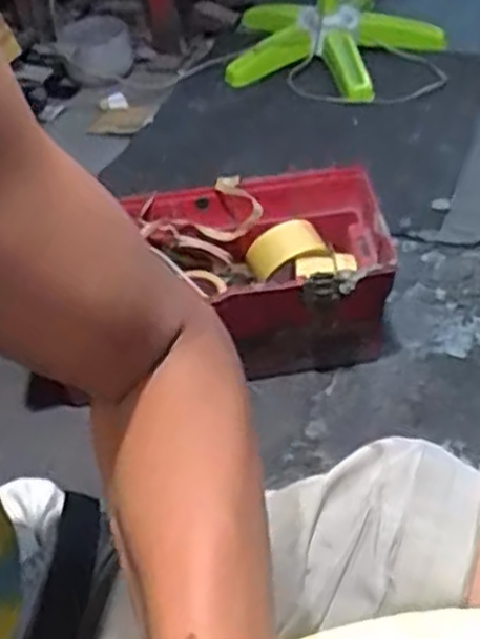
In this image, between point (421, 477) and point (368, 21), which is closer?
point (421, 477)

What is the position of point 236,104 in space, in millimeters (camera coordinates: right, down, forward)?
(-6, -426, 1528)

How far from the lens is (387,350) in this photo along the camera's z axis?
1.001m

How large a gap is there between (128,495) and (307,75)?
152.6cm

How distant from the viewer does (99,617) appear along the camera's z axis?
0.421 m

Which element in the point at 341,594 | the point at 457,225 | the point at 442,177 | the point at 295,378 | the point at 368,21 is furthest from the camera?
the point at 368,21

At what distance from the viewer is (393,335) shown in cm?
106.0

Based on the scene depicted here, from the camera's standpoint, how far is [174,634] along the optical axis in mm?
295

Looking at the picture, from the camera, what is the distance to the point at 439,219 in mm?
1237

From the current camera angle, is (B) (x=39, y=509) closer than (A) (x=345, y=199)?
Yes

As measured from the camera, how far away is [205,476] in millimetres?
329

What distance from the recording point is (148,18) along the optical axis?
1.845 m

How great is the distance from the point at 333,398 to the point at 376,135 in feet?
2.168

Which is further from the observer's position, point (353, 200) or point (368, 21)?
point (368, 21)

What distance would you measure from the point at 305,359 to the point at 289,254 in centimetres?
14.0

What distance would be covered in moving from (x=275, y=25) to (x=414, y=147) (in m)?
0.566

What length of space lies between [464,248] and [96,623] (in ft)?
2.903

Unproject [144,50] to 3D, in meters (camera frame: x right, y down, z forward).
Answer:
(-0.231, -0.650, 1.865)

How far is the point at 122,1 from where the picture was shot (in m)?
1.899

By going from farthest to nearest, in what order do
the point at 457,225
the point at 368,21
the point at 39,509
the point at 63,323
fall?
the point at 368,21 → the point at 457,225 → the point at 39,509 → the point at 63,323

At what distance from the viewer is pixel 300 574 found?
39.6cm

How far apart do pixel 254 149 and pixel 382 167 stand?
0.855 ft

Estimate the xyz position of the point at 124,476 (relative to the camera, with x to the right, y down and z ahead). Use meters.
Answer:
(-0.047, 0.064, 0.331)
